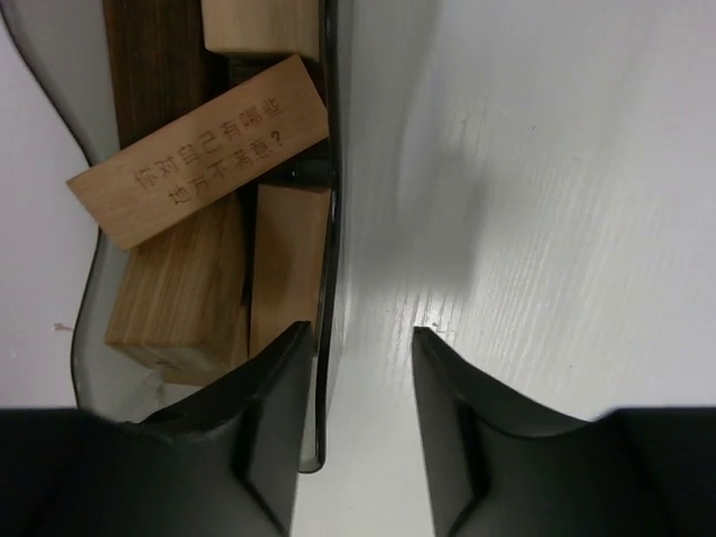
Input: I need to know: is pixel 379,449 nearer the camera than pixel 266,359 is?
Output: no
Input: What's the distance to pixel 19,285 from the camera position? Reply in plain English.
Output: Around 19 cm.
Input: How much distance lies between pixel 19,285 and pixel 594,125, point to point? Reply in plain English.
Output: Close to 24 cm.
Input: Camera distance of pixel 59,149? Reply in plain English.
Output: 17 cm from the camera.
Input: Estimate how far from the lens pixel 290,189 is. Reply in plain English.
Output: It's 15 cm away.
Input: From the camera's viewpoint, is pixel 594,125 closer in than pixel 326,112?
Output: no
Input: What's the as-the-crow-flies distance from pixel 290,189 to pixel 59,149? Reply in plain English.
Output: That's roughly 10 cm.
